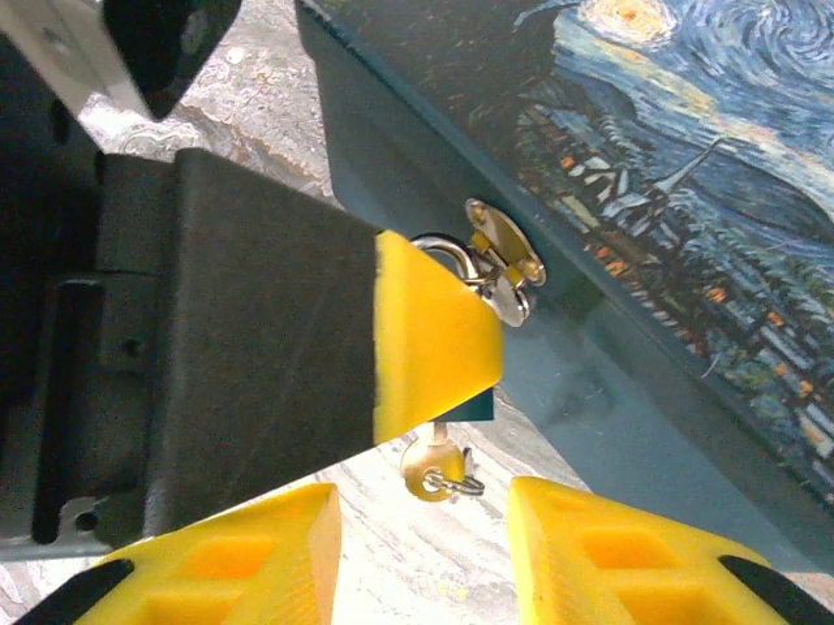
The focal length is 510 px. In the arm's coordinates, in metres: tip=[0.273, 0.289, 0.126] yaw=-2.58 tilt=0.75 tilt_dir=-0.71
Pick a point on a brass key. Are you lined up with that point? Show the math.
Brass key: at (434, 465)
Going straight down, the gripper lands at: (444, 497)
Offset right in the image ≈ -0.002 m
Offset up in the image ≈ 0.006 m
Image right, in the arm's axes = (cos(yaw), sin(yaw)) = (cos(-2.58), sin(-2.58)) = (-0.846, -0.533)
Image up, in the arm's axes = (-sin(yaw), cos(yaw)) = (0.533, -0.846)
Move = offset right * image right + offset up * image up = -0.002 * (-0.846, -0.533) + 0.006 * (0.533, -0.846) = (0.005, -0.004) m
New position = tip + move = (0.273, 0.289) + (0.005, -0.004) = (0.278, 0.285) m
Distance to move = sqrt(0.005^2 + (-0.004)^2) = 0.006 m
Lined up (within 0.02 m)? 0.006 < 0.02, so yes
